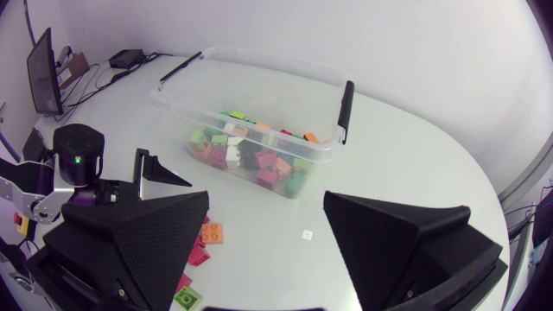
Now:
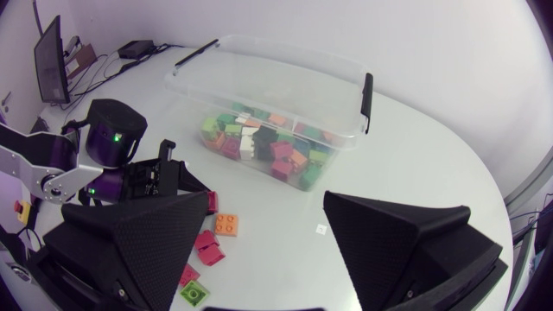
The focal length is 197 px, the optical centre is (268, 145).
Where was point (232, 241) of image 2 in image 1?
[219, 248]
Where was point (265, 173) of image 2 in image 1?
[251, 181]
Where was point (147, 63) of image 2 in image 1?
[137, 72]
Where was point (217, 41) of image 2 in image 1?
[201, 53]
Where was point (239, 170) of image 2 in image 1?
[226, 179]
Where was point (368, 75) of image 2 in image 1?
[349, 83]
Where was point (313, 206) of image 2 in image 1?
[299, 212]
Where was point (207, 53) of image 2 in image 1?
[191, 66]
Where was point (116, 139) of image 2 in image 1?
moved
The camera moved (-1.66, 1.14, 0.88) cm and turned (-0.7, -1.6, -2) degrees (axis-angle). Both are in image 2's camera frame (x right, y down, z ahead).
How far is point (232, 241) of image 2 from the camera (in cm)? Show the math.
Match in image 1: (219, 248)
Lens distortion: too large to triangulate
Estimated depth ≈ 27.8 cm
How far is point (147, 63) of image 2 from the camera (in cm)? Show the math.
Match in image 1: (137, 72)
Lens distortion: too large to triangulate
Estimated depth ≈ 68.3 cm
